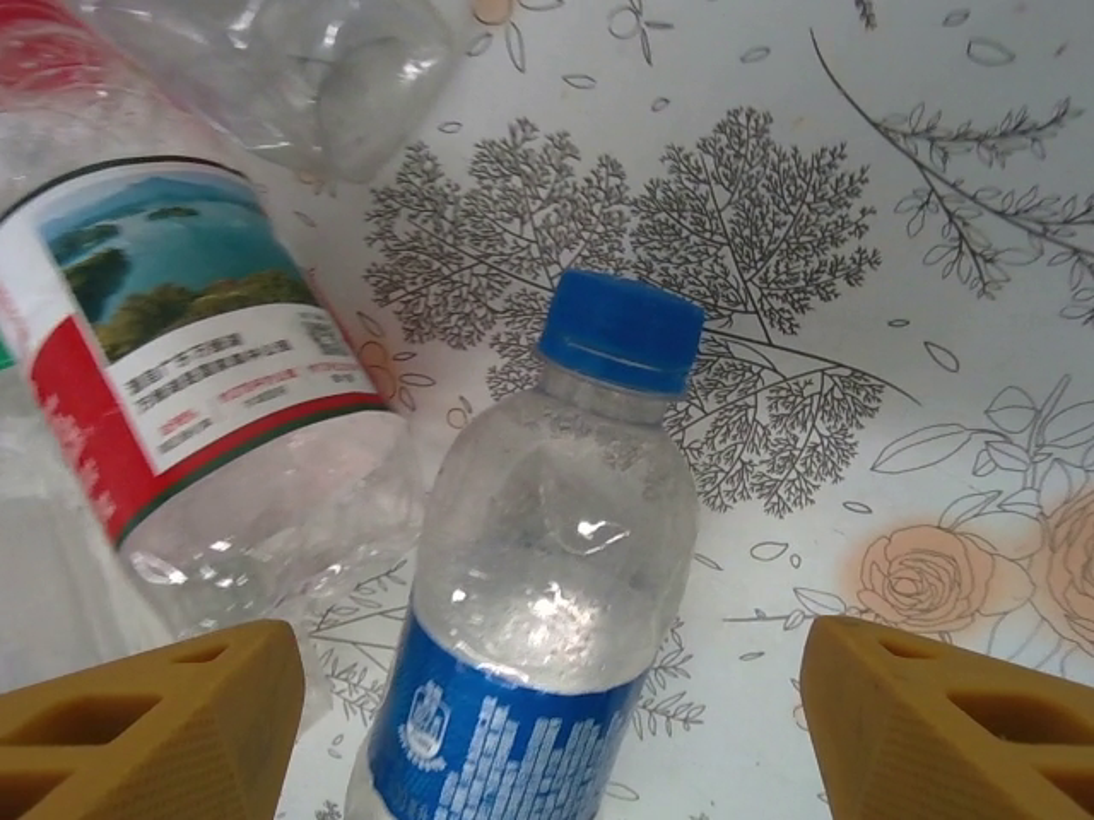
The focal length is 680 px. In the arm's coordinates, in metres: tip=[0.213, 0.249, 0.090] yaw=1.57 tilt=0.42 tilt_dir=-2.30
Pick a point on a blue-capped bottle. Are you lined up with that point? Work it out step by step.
Blue-capped bottle: pixel (547, 566)
Going straight down, the gripper lands at: (601, 576)
Error right in the picture ≈ -0.010 m
Error up in the picture ≈ 0.002 m
Picture right, in the arm's axes = (cos(yaw), sin(yaw)) = (cos(1.57), sin(1.57)) = (0.001, 1.000)
Picture up, in the arm's axes = (-sin(yaw), cos(yaw)) = (-1.000, 0.001)
Move = error right × picture right + error up × picture up = -0.010 × (0.001, 1.000) + 0.002 × (-1.000, 0.001) = (-0.002, -0.010) m
Target = tip + move = (0.213, 0.249) + (-0.002, -0.010) = (0.211, 0.239) m
Distance to move = √((-0.002)² + (-0.010)²) = 0.010 m
Lined up (within 0.02 m)? 0.010 < 0.02, so yes
